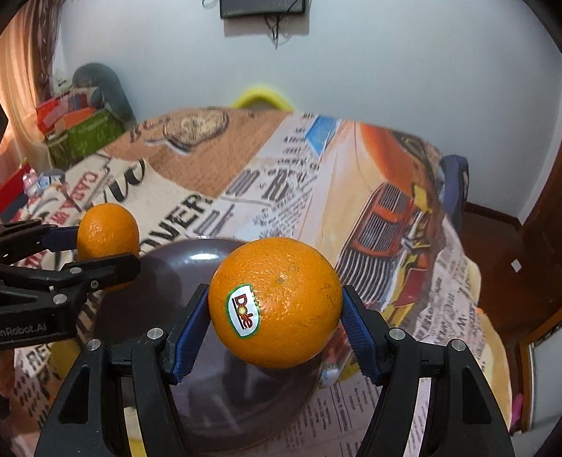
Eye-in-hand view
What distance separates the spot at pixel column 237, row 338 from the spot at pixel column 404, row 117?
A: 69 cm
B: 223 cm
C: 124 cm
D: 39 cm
C
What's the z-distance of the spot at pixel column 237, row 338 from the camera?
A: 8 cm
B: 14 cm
A
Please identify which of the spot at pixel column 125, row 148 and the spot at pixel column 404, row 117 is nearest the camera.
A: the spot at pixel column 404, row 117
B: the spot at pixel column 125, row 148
B
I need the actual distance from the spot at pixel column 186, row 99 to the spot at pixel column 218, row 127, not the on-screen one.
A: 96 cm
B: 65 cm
A
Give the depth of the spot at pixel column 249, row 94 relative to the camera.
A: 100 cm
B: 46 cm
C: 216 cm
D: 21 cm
A
